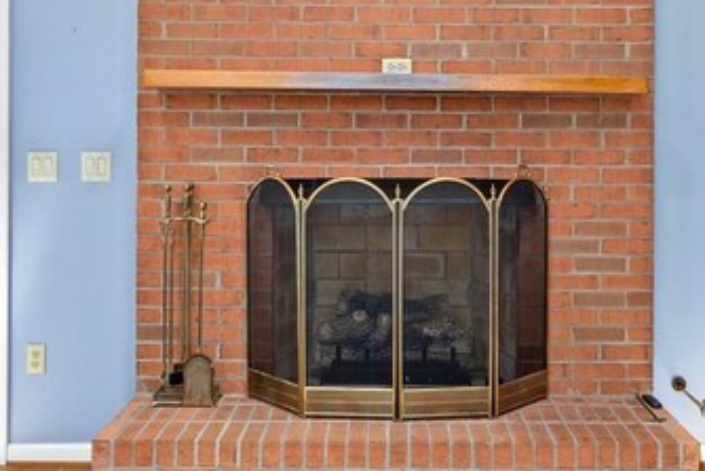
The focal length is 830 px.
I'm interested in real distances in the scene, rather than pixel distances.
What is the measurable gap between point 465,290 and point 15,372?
5.38 feet

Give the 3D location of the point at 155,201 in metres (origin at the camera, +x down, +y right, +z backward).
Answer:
(-0.13, -0.70, -2.99)

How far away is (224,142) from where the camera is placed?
2.95 m

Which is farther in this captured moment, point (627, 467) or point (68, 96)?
point (68, 96)

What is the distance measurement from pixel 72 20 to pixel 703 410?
2.67 metres

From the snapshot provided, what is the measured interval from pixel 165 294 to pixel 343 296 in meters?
0.66

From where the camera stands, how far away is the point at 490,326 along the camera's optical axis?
273cm

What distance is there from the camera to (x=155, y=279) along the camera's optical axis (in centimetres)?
302

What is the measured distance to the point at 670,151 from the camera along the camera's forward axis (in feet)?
9.59

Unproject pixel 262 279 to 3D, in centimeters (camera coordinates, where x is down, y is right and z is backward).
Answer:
(15, -31, -293)

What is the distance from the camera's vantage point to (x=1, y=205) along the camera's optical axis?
3.02 meters

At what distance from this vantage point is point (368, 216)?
9.11ft

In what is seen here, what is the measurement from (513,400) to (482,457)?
327mm

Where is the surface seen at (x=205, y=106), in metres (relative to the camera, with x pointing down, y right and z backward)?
(-0.46, -0.52, -2.94)

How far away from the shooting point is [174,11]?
2917 millimetres

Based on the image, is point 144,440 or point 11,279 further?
point 11,279

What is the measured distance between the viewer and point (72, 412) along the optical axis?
10.2 feet

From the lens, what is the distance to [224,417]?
279 cm

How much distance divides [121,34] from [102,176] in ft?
1.68

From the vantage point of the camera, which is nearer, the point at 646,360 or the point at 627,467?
the point at 627,467

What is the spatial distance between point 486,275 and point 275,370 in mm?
784
